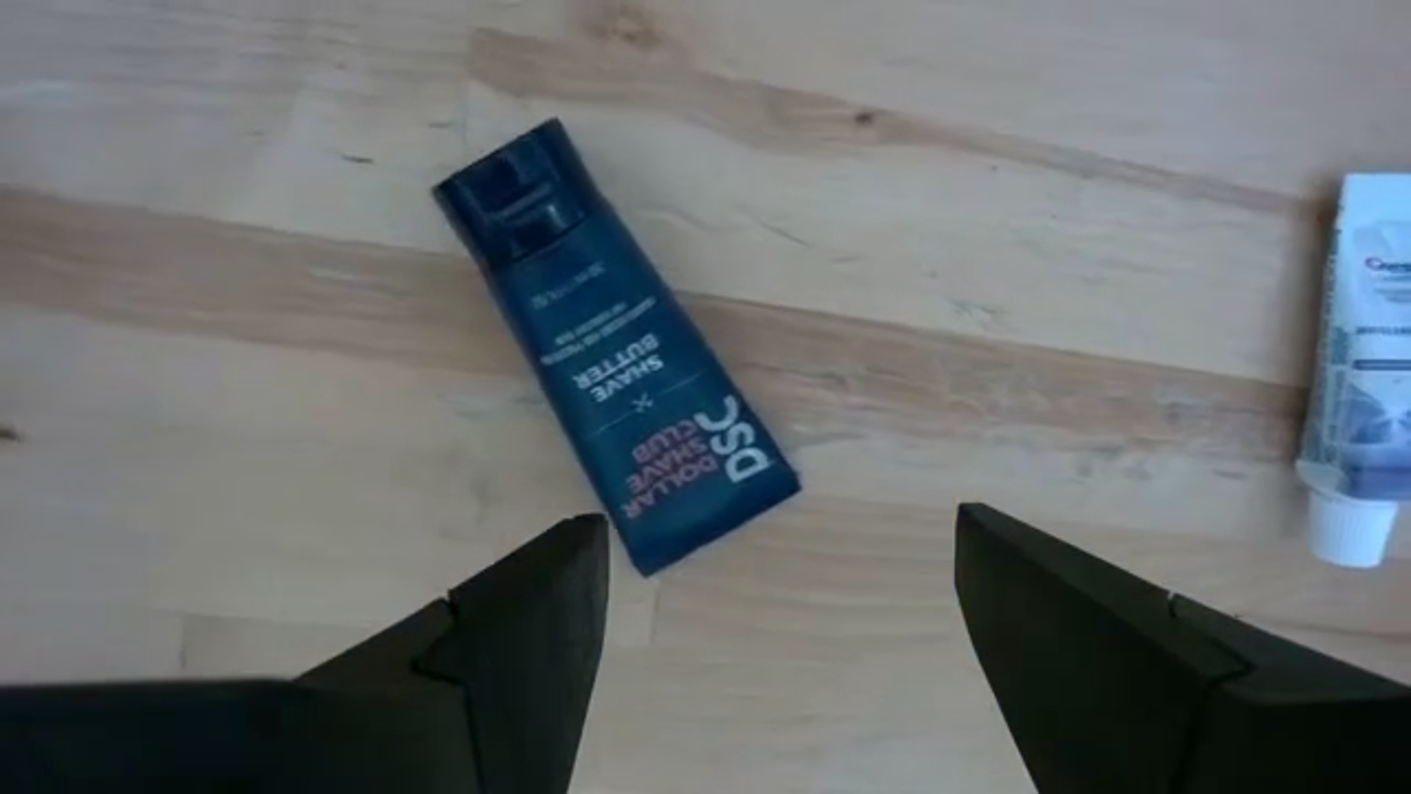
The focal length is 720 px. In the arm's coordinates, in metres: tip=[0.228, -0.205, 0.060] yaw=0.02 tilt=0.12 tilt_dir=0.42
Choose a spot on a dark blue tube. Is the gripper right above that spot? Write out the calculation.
Dark blue tube: pixel (618, 351)
Going straight down, the gripper lands at: (728, 412)
Offset right in the picture ≈ -0.024 m
Offset up in the picture ≈ 0.016 m
Picture right, in the arm's axes = (cos(yaw), sin(yaw)) = (cos(0.02), sin(0.02)) = (1.000, 0.020)
Picture up, in the arm's axes = (-sin(yaw), cos(yaw)) = (-0.020, 1.000)
Move = offset right * picture right + offset up * picture up = -0.024 * (1.000, 0.020) + 0.016 * (-0.020, 1.000) = (-0.024, 0.016) m
Goal = tip + move = (0.228, -0.205) + (-0.024, 0.016) = (0.204, -0.189) m
Length of the move = sqrt((-0.024)^2 + 0.016^2) = 0.029 m
Lined up (within 0.02 m)? 0.029 >= 0.02, so no
